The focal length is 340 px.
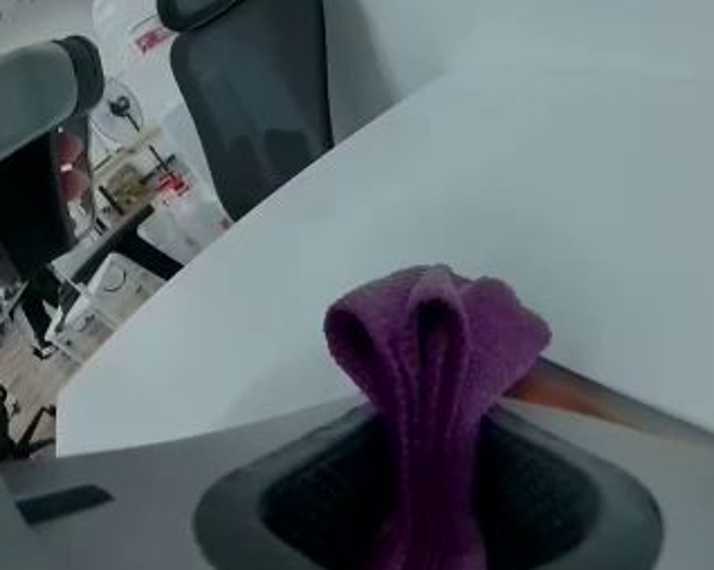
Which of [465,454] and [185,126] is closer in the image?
[465,454]

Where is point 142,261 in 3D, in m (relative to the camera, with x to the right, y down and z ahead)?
(-0.515, -0.041, 0.785)

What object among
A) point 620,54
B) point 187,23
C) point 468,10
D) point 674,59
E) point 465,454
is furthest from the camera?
point 187,23

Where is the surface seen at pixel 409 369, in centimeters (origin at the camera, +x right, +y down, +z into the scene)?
(1.4, 2.4, 9.6)

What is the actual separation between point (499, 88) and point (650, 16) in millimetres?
170

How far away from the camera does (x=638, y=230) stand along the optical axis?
0.137 metres

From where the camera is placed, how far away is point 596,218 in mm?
155

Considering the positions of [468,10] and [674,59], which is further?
[468,10]

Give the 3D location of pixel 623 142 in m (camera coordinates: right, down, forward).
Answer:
(0.186, -0.098, 0.177)

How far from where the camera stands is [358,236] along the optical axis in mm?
240

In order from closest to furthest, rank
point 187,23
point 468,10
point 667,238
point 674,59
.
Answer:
1. point 667,238
2. point 674,59
3. point 468,10
4. point 187,23

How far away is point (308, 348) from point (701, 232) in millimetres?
223

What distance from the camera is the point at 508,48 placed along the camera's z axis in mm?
305

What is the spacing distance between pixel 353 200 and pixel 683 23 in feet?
1.087

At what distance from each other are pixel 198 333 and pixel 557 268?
242mm

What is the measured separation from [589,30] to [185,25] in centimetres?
80.1

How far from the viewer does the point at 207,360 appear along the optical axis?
22.9 centimetres

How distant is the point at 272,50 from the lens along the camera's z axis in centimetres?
52.5

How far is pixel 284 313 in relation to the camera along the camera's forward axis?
0.223 metres

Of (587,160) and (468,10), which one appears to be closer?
(587,160)

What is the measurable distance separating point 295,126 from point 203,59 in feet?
1.007

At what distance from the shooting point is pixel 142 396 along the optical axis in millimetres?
237

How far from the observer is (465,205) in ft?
0.692
